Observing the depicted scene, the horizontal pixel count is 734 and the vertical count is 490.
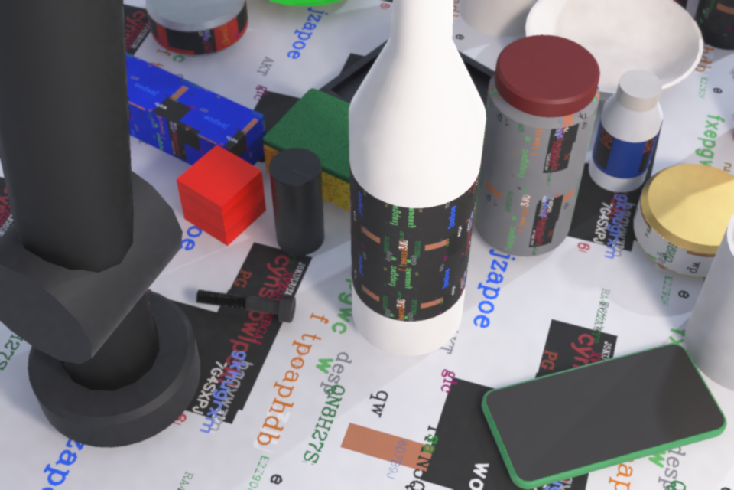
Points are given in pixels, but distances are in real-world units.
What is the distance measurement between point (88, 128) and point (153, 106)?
1.117 feet

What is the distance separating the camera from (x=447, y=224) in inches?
23.71

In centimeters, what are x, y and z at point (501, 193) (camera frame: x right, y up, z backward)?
(9.1, 3.5, -70.6)

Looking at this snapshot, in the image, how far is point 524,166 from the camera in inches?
26.64

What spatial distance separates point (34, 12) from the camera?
1.302 feet

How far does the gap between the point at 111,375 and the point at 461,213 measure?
23.2cm

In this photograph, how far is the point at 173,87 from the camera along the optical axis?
0.808 meters

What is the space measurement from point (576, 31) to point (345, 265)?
0.318 meters

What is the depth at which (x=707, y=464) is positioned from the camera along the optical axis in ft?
2.130

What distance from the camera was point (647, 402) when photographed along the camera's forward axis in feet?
2.191

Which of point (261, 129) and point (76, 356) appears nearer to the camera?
point (76, 356)

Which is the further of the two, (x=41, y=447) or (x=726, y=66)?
(x=726, y=66)

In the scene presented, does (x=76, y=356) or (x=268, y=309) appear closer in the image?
(x=76, y=356)

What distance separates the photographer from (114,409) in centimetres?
63.4

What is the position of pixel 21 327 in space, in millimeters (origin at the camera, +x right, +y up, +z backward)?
(-194, -46, -586)

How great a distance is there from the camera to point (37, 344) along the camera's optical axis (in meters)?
0.592

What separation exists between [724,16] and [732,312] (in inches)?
13.40
